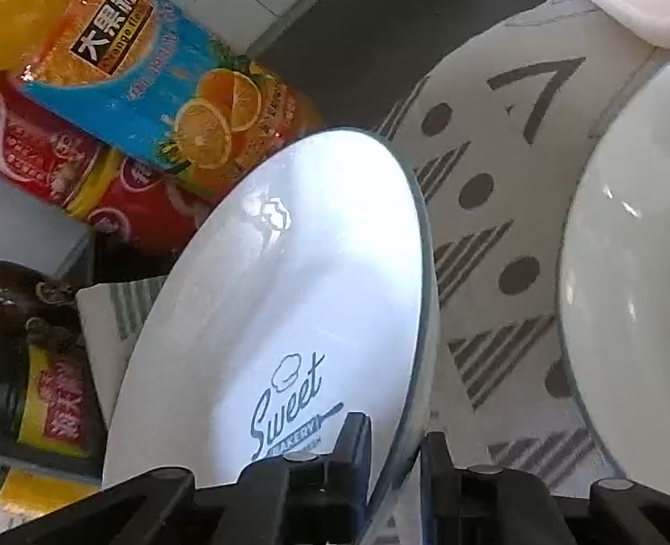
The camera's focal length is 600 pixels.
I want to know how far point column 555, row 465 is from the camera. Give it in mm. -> 183
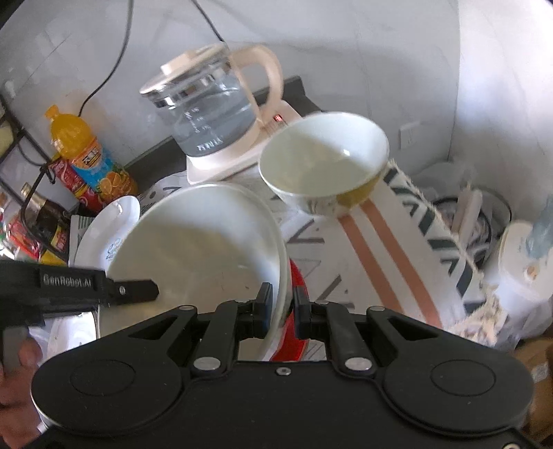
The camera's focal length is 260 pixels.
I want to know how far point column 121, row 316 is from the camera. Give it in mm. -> 154
